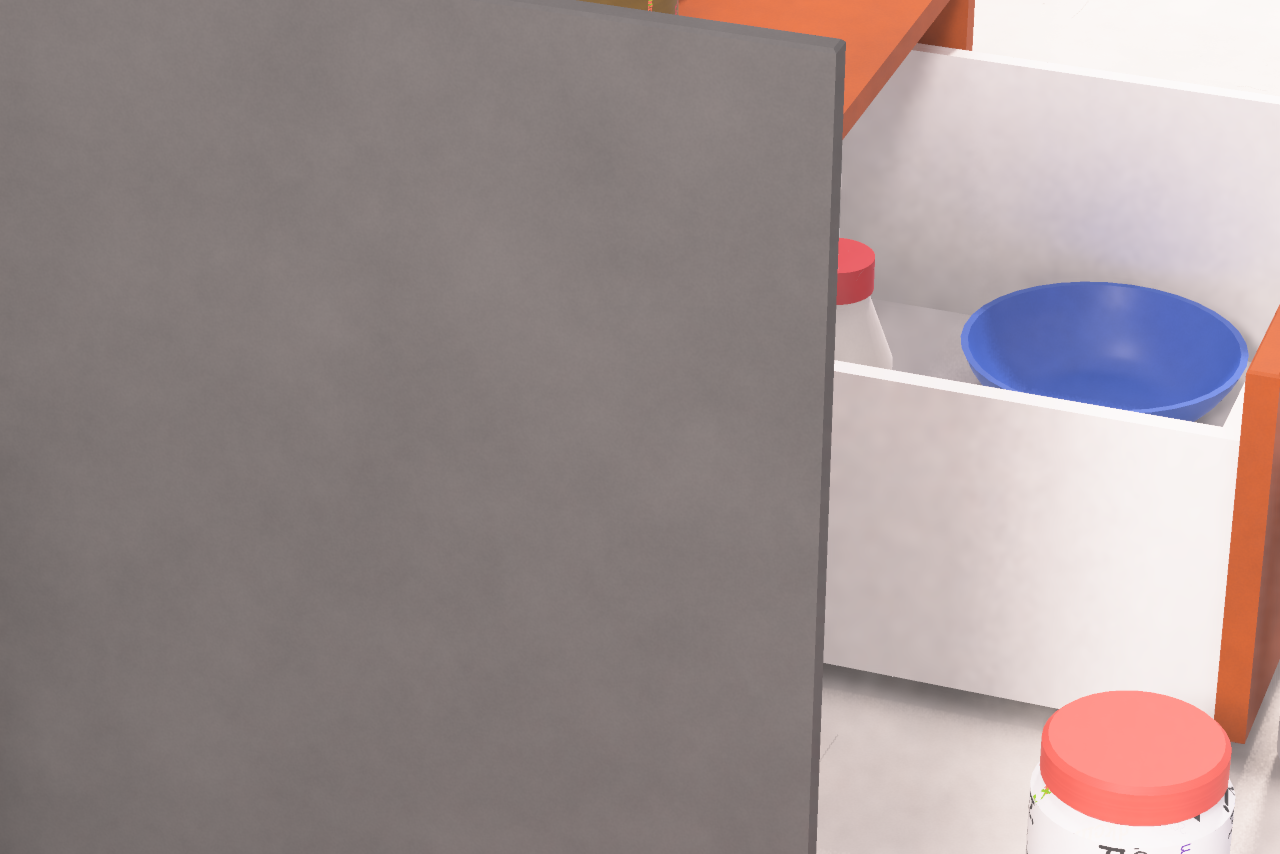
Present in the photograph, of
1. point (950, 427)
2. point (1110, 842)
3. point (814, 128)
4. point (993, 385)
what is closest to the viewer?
point (814, 128)

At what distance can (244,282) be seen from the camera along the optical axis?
1027mm

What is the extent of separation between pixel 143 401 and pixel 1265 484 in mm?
474

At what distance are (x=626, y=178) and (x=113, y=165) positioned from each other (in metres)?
0.14

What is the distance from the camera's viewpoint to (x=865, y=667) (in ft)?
4.82

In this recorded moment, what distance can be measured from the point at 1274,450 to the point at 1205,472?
1.06 inches

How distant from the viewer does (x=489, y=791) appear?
107.5 centimetres

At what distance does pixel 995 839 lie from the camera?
139.3 centimetres

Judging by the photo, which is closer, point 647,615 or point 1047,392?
point 647,615

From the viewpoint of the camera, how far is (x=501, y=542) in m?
1.04

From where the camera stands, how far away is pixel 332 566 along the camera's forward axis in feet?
3.47

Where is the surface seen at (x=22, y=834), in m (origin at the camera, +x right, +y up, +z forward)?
(-0.178, -0.118, 1.141)

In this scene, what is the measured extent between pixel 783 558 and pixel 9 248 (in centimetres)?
22.3

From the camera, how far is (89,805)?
3.699 feet

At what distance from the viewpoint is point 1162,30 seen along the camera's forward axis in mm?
2038

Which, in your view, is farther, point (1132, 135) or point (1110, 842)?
point (1132, 135)

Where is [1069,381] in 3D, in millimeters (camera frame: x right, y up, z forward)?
(180, 19, 1658)
